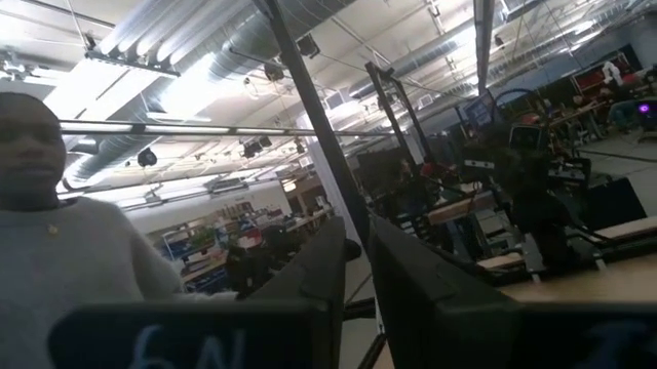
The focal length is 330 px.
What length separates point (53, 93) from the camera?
2505 mm

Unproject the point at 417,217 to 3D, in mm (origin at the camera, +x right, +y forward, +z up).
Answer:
(575, 2135, -219)

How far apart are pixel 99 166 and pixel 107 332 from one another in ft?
15.903

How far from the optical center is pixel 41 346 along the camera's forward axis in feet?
1.734

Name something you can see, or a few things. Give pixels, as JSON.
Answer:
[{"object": "person", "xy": [62, 257]}]

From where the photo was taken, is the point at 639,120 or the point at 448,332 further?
the point at 639,120

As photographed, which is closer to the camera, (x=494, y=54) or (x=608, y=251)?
(x=608, y=251)

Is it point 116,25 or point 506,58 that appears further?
point 506,58

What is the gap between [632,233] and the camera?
2.119 ft

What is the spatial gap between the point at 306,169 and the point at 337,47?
1939 mm

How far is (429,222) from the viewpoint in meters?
1.994

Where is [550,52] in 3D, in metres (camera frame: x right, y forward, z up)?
(3.074, 4.546, 1.801)

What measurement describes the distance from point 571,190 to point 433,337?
569 mm

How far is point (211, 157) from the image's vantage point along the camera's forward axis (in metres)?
5.276

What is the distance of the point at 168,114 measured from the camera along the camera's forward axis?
11.221ft

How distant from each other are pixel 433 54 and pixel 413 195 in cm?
327.8

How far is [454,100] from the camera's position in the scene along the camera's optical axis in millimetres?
4852

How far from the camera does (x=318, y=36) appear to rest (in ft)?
13.053
